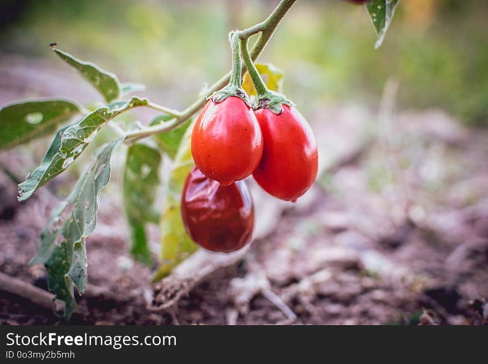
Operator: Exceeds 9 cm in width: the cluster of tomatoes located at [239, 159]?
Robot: No
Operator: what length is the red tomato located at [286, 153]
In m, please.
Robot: Maybe 0.056 m.
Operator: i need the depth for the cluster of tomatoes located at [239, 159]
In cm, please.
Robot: Around 33.6 cm.
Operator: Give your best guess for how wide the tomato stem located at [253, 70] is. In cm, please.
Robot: roughly 0.6 cm
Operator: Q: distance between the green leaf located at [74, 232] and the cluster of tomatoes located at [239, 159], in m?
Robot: I get 0.136 m.
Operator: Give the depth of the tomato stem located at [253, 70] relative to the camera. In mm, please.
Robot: Estimated at 368 mm.
